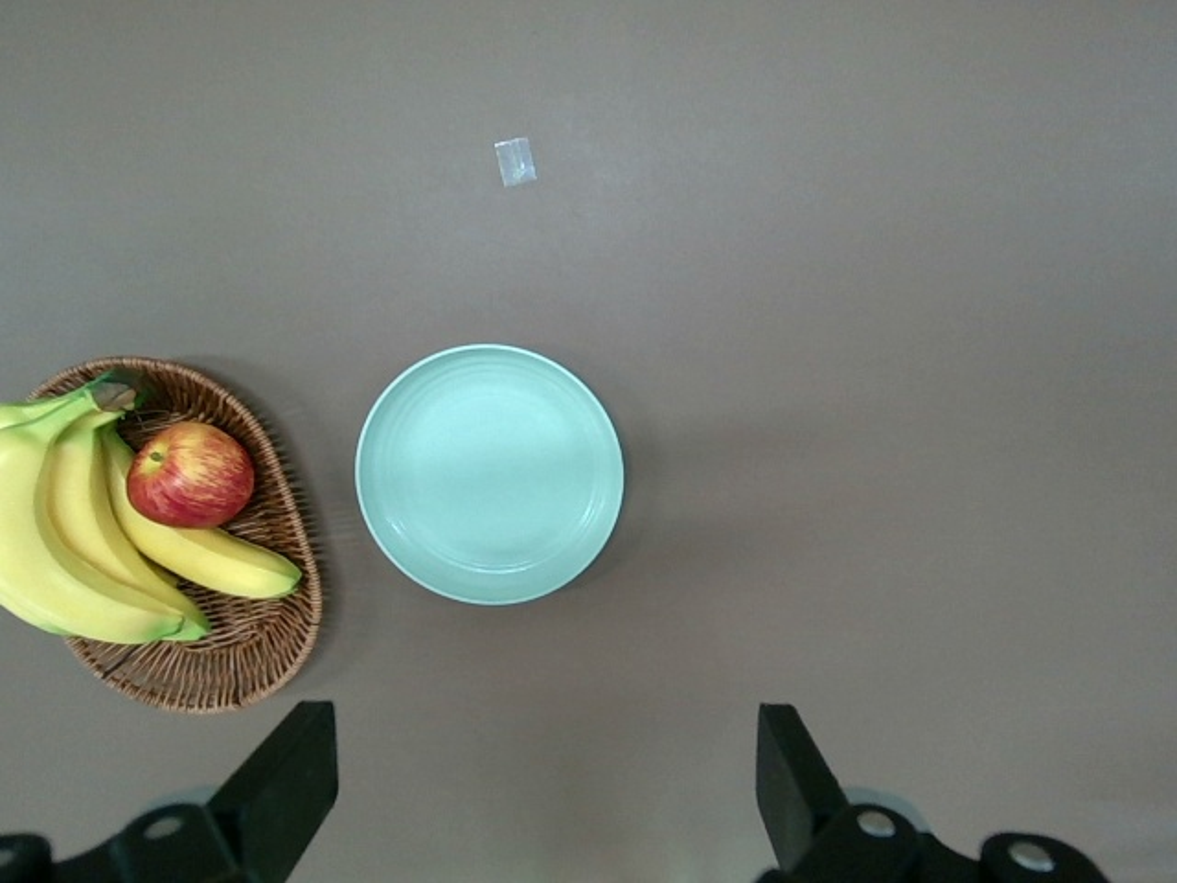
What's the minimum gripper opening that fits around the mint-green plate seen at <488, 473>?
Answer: 197 mm
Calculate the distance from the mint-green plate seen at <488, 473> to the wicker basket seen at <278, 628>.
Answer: 208 mm
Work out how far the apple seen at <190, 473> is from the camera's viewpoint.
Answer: 468 mm
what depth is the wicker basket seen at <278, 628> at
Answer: 558 mm
